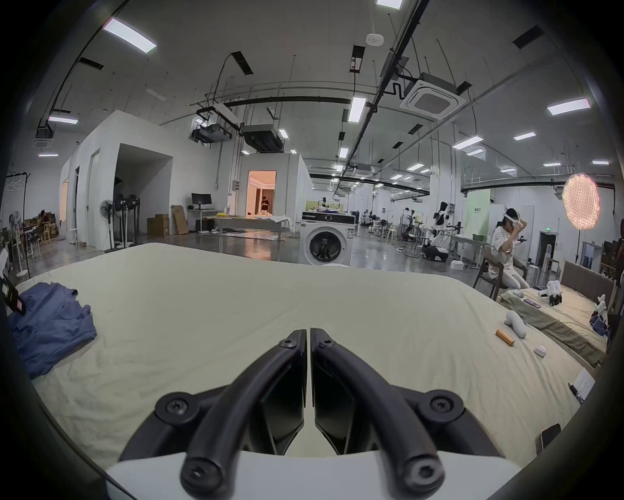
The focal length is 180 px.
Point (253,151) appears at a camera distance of 256.7 inches.
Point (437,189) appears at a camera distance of 222.1 inches.
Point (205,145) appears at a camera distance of 213.4 inches.
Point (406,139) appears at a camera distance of 284.8 inches.
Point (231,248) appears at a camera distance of 144.5 inches.
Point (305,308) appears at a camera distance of 19.2 inches.
